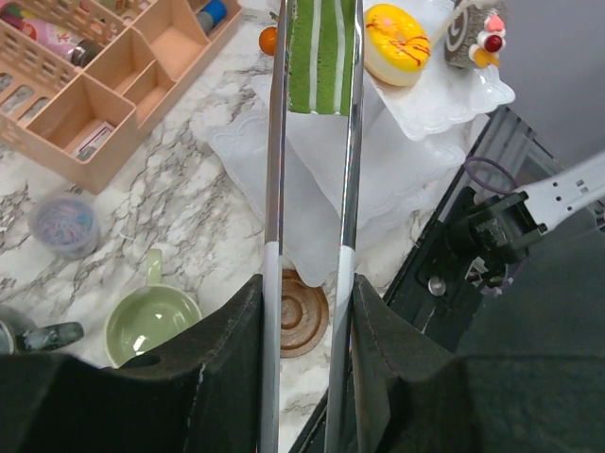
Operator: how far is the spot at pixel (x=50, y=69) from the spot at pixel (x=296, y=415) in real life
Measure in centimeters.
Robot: In the real scene, the spot at pixel (x=296, y=415) and the spot at pixel (x=50, y=69) are separated by 47.6 centimeters, point to point.
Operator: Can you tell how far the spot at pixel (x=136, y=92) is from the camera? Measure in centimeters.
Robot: In camera coordinates, the spot at pixel (x=136, y=92) has a depth of 49.7 centimeters.
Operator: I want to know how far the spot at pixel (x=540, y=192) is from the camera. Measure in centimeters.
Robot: Measured from the camera, the spot at pixel (x=540, y=192) is 48.5 centimeters away.
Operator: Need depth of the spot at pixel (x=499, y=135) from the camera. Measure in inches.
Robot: The spot at pixel (x=499, y=135) sits 28.9 inches from the camera.
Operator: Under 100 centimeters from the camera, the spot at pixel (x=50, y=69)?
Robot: Yes.
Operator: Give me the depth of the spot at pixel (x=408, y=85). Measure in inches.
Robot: The depth of the spot at pixel (x=408, y=85) is 12.9 inches.
